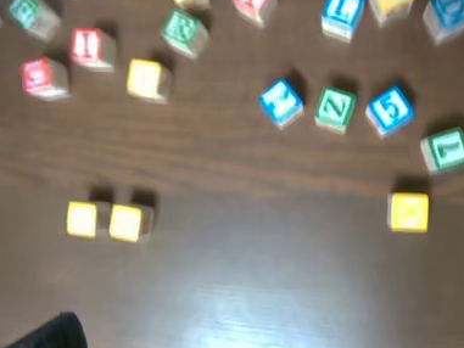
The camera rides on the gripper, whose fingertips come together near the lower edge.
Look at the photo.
In this camera frame, is the blue-faced cube at (342, 11) above or below where the gripper is pointing, i.e. should it move up or down?
[a] down
[b] up
b
What's the distance from my viewpoint to the green-topped cube at (337, 101)?
[a] 0.353 meters
[b] 0.594 meters
a
Check the distance from my fingertips to the yellow cube at (408, 205).
[a] 1.918 meters
[b] 0.278 meters
[c] 1.007 meters
[d] 0.529 meters
b
